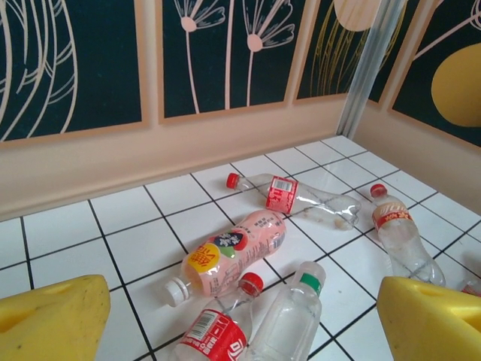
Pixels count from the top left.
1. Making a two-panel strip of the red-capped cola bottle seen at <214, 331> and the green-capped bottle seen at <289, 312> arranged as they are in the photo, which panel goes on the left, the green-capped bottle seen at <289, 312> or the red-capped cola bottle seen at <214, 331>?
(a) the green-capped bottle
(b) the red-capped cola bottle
(b) the red-capped cola bottle
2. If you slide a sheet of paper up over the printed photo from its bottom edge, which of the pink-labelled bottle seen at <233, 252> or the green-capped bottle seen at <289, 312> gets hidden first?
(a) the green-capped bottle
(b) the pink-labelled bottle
(a) the green-capped bottle
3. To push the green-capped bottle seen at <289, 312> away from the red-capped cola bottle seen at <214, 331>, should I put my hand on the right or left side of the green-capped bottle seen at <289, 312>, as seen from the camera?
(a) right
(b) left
(b) left
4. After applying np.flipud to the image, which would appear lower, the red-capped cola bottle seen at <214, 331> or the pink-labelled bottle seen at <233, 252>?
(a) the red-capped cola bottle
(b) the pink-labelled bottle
(b) the pink-labelled bottle
